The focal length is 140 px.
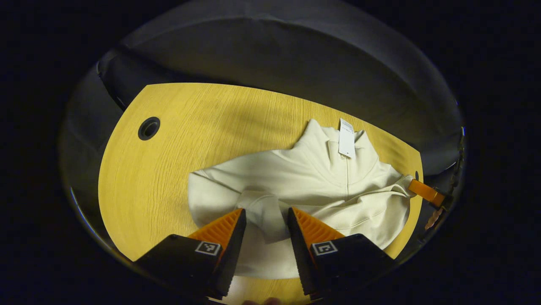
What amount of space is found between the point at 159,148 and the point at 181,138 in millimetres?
45

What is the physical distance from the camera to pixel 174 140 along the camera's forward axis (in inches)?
6.64

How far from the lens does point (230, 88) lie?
8.11 inches

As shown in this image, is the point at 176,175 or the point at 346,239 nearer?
the point at 346,239

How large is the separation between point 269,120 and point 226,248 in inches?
7.34

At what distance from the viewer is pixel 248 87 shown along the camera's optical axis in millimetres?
211

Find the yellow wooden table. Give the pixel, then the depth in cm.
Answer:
(168, 170), 15.7 cm

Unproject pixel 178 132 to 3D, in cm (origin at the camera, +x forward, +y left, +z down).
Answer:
(17.3, 14.1, -4.1)

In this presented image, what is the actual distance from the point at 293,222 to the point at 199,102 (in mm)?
234

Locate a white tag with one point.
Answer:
(346, 144)

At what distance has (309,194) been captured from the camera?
16.6 centimetres

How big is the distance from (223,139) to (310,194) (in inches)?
5.75

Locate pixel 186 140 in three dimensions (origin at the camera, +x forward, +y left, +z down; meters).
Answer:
(0.172, 0.124, -0.027)

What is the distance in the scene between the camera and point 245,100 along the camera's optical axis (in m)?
0.20

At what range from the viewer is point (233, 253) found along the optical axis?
71 millimetres

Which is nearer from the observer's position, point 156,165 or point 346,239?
point 346,239

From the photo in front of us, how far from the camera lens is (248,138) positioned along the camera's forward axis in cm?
18.7

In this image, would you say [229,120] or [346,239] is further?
[229,120]

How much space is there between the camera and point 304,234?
0.08m

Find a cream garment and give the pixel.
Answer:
[313,178]
